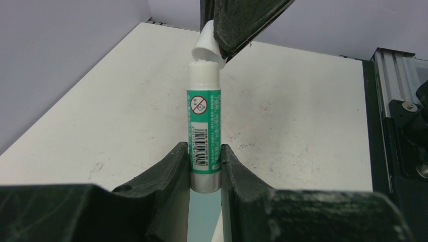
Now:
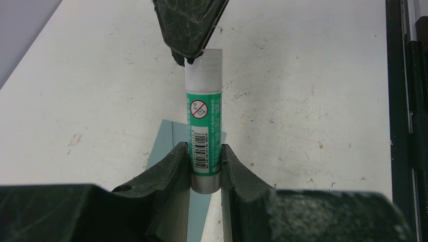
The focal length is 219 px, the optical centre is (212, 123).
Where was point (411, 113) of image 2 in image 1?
[390, 176]
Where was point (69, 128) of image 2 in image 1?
[94, 157]
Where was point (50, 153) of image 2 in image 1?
[72, 177]
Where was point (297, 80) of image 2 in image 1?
[294, 138]
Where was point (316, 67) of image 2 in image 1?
[310, 129]
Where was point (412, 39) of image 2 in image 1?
[386, 115]
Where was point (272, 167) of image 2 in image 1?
hidden
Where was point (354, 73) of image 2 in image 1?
[341, 137]
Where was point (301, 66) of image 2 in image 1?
[297, 127]
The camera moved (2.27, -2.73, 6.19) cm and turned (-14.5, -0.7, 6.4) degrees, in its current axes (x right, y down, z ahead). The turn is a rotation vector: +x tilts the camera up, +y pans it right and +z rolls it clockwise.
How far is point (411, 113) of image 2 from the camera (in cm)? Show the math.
Match in image 1: (390, 176)
Lens distortion: small
Corrected for the turn = (390, 176) rotated by (14.5, 0.7, -6.4) degrees = (393, 100)
Parallax in x = 393 - 411 = -18 px
Pixels from centre = 393 - 212 = 181 px
Depth = (focal length * move right - pixels from centre * move ahead) / parallax = (219 * 2.27 - 181 * 6.19) / (-18) = (497.13 - 1120.39) / (-18) = -623.26 / (-18) = 34.6 cm
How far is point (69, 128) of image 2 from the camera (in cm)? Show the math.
Match in image 1: (94, 157)
Lens distortion: small
Corrected for the turn = (94, 157) rotated by (14.5, 0.7, -6.4) degrees = (100, 114)
Parallax in x = 100 - 69 = 31 px
Pixels from centre = 100 - 212 = -112 px
Depth = (focal length * move right - pixels from centre * move ahead) / parallax = (219 * 2.27 - (-112) * 6.19) / 31 = (497.13 - (-693.28)) / 31 = 1190.41 / 31 = 38.4 cm
